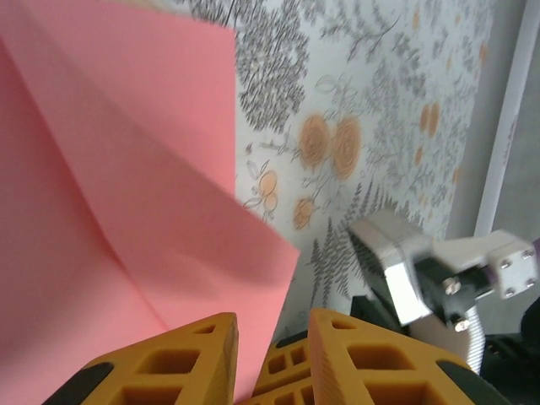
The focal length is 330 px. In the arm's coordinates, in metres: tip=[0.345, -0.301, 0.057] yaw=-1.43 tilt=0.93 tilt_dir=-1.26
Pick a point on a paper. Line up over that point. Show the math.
Paper: at (126, 248)
Where the gripper would land: (174, 278)
Offset right in the image ≈ -0.015 m
Offset up in the image ≈ 0.017 m
Image right, in the arm's axes = (cos(yaw), sin(yaw)) = (cos(-1.43), sin(-1.43)) = (0.140, -0.990)
Image up, in the arm's axes = (-sin(yaw), cos(yaw)) = (0.990, 0.140)
Move = offset right × image right + offset up × image up = -0.015 × (0.140, -0.990) + 0.017 × (0.990, 0.140) = (0.015, 0.017) m
Target = tip + move = (0.345, -0.301) + (0.015, 0.017) = (0.360, -0.284) m
Distance to move = √(0.015² + 0.017²) = 0.023 m
Lined up to begin with (within 0.02 m)? 0.023 ≥ 0.02, so no
